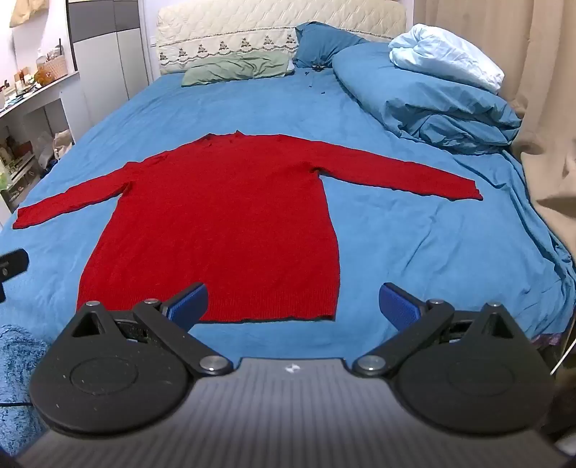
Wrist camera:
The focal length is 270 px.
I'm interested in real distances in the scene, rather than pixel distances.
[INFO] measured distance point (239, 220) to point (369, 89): 69.4 centimeters
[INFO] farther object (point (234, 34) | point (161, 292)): Point (234, 34)
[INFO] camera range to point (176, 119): 97.5 centimeters
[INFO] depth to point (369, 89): 81.4 centimeters
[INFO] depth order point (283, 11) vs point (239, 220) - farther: Point (283, 11)
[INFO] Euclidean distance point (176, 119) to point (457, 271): 111.3 centimeters
